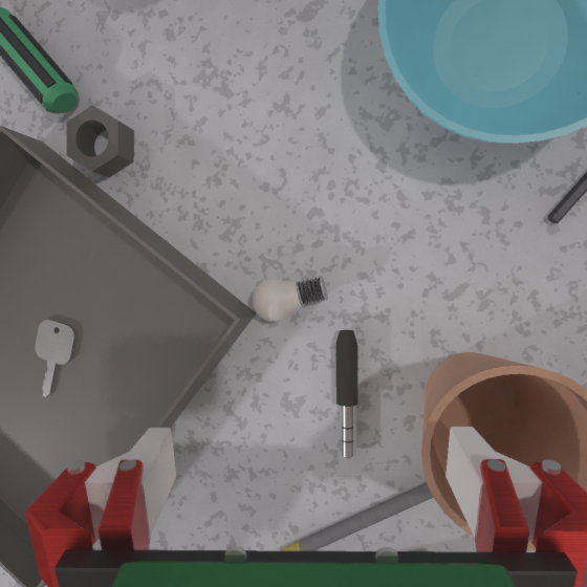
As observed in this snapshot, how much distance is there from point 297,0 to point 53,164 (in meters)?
0.162

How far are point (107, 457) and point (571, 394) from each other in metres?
0.253

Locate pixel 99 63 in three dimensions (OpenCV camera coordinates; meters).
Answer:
(-0.116, -0.137, 0.263)

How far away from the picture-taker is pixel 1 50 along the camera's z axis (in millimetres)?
251

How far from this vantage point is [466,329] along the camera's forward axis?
0.767ft

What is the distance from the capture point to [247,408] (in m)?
0.258

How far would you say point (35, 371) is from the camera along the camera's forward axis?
0.279 meters

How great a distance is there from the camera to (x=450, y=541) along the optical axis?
0.241 metres

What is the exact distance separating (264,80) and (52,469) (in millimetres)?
271

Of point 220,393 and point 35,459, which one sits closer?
point 220,393

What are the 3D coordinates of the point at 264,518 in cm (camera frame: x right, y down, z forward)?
(-1.7, 13.3, 26.0)

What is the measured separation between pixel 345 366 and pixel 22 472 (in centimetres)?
22.3

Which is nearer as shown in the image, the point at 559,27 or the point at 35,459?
the point at 559,27

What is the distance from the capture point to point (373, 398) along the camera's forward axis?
24.5cm

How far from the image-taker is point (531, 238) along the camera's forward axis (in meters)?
0.226

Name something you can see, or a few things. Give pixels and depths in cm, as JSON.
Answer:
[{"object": "cup", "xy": [502, 418], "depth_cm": 22.9}, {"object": "tray", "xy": [111, 320], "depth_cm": 26.7}, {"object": "pen", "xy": [363, 519], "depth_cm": 24.2}, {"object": "nut", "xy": [87, 136], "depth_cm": 25.8}, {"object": "bowl", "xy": [491, 64], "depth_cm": 22.1}, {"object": "plug", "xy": [347, 386], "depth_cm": 23.5}]

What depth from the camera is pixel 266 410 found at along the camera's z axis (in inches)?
10.08

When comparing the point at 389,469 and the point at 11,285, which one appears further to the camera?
the point at 11,285
